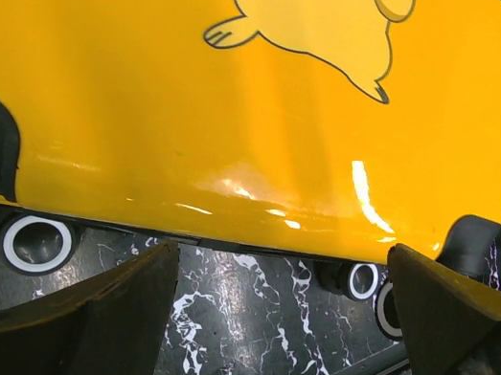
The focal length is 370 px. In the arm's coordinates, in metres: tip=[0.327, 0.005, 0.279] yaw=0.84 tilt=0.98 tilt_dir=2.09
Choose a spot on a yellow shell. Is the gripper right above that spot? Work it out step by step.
Yellow shell: pixel (266, 113)
Going straight down, the gripper lands at: (242, 242)
Gap right in the image ≈ 0.008 m
Gap up in the image ≈ 0.066 m
Image right, in the arm's axes = (cos(yaw), sin(yaw)) = (cos(0.84), sin(0.84)) = (0.667, 0.745)
Image up, in the arm's axes = (-sin(yaw), cos(yaw)) = (-0.745, 0.667)
Move = gap right × image right + gap up × image up = 0.008 × (0.667, 0.745) + 0.066 × (-0.745, 0.667) = (-0.044, 0.050) m
Target = tip + move = (0.327, 0.005) + (-0.044, 0.050) = (0.283, 0.055) m
Distance to move = √((-0.044)² + 0.050²) = 0.067 m
Lined up (within 0.02 m)? 0.067 ≥ 0.02, so no
